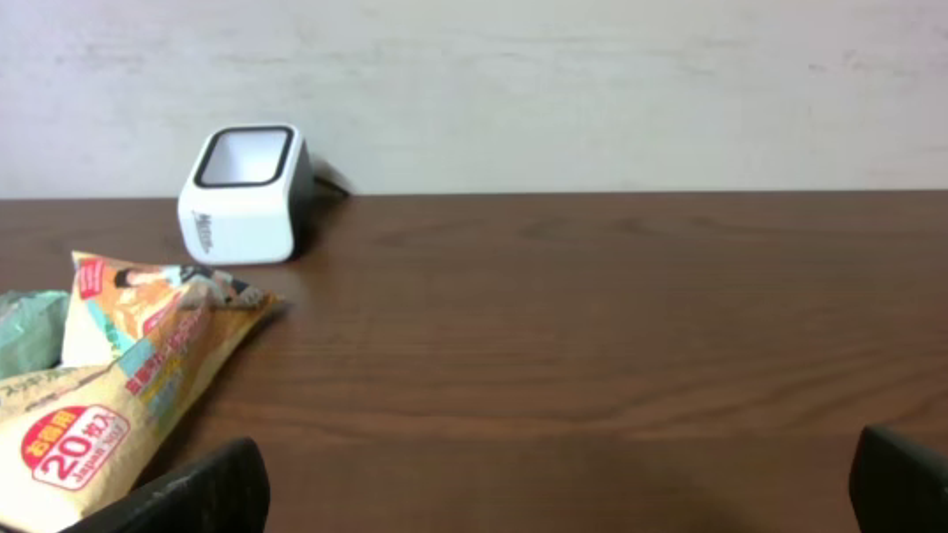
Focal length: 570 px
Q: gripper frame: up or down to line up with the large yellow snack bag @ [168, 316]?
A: Down
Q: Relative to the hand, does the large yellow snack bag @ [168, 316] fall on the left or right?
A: Left
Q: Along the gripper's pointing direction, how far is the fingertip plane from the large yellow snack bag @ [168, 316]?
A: Approx. 216 mm
